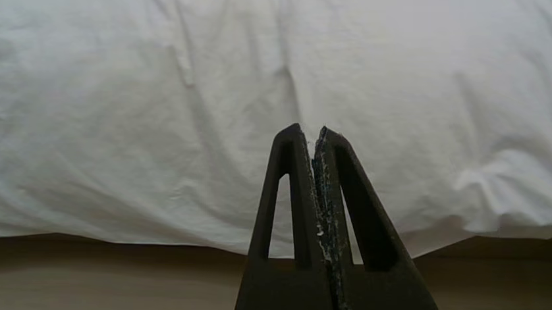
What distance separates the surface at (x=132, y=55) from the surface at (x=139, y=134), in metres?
0.106
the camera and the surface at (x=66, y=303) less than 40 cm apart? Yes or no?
No.
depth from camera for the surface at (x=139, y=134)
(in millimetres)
589
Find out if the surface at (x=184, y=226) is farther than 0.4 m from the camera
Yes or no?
Yes.
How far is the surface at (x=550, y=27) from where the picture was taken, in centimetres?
46.4
